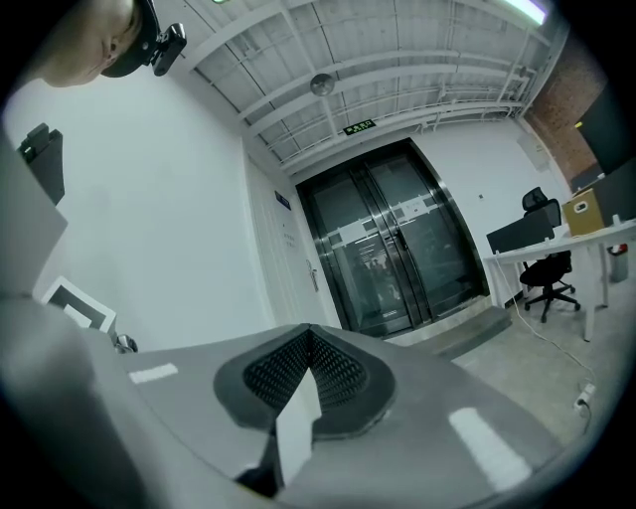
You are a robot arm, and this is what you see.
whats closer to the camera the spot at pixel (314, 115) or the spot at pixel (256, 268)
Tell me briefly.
The spot at pixel (256, 268) sits closer.
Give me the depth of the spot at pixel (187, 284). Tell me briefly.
38 centimetres or so.
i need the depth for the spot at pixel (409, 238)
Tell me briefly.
Its depth is about 167 centimetres.
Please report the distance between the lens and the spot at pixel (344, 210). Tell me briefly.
The camera is 200 centimetres from the spot at pixel (344, 210).
